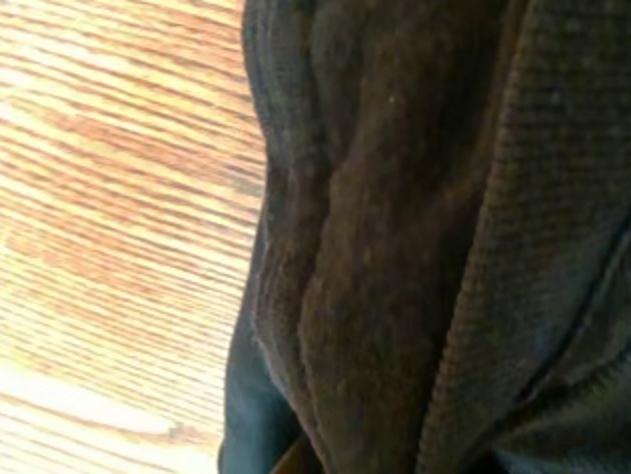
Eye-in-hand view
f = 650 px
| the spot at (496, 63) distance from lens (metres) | 0.103 |
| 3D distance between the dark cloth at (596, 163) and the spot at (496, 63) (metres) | 0.023 |
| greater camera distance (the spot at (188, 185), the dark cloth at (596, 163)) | spot at (188, 185) |
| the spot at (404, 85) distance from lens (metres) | 0.109 |
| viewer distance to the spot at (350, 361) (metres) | 0.093 |
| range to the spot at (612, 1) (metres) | 0.092 |
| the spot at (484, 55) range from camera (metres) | 0.104 |
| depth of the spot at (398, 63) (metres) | 0.111 |
